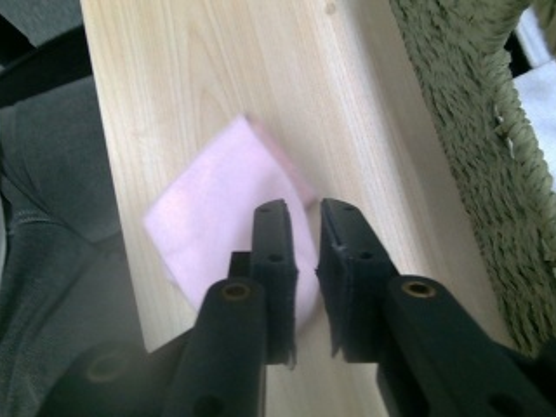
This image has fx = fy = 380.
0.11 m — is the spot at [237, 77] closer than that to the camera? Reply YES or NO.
NO.
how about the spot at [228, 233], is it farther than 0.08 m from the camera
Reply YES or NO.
YES.
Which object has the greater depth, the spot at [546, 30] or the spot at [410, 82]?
spot at [410, 82]
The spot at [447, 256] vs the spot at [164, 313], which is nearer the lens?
spot at [447, 256]
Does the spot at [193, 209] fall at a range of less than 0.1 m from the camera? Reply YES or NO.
NO.
